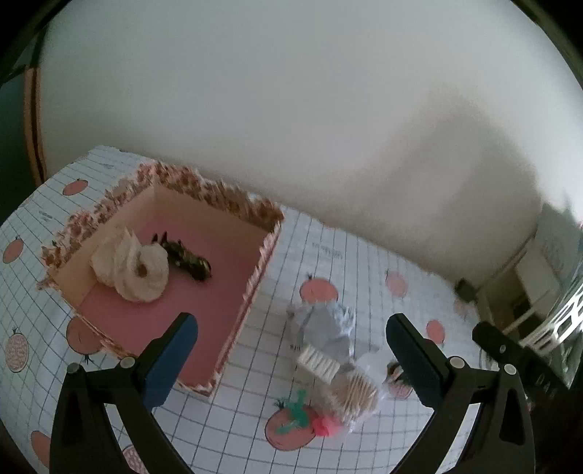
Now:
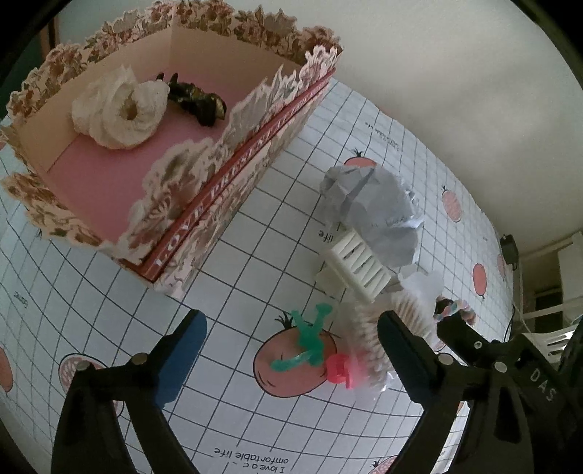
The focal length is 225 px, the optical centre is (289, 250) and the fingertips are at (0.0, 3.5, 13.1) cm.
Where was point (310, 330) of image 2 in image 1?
[296, 407]
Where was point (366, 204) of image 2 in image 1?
[313, 328]
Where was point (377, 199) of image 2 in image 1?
[319, 324]
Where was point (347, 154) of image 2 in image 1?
[301, 279]
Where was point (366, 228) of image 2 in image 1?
[316, 341]
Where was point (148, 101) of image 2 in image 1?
[155, 265]
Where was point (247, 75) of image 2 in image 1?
[220, 234]
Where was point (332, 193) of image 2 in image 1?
[292, 323]
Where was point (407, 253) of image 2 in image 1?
[346, 350]
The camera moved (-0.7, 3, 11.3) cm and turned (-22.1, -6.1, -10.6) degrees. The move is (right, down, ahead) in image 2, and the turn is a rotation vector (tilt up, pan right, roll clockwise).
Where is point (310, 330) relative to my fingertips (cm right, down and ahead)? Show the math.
Match in image 1: (296, 407)
Lens distortion: too large to triangulate
Depth by eye: about 17.8 cm
Right of the camera: about 1.7 cm
Down from the camera: about 6.6 cm
From the fingertips = (right, down, depth) - fingertips = (1.7, 6.6, 17.8) - (0.0, 3.5, 13.1) = (1.7, 3.1, 4.7) cm
If I closed now, would that point be between the fingertips? no
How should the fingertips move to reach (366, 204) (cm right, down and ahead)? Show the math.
Match in image 1: (313, 328)
Lens distortion: too large to triangulate
Depth by eye: about 15.1 cm
Right of the camera: about 5.4 cm
Down from the camera: about -3.3 cm
From the fingertips = (right, down, depth) - fingertips = (5.4, -3.3, 15.1) - (0.0, 3.5, 13.1) = (5.4, -6.8, 2.0) cm
If I closed now, would that point be between the fingertips? no
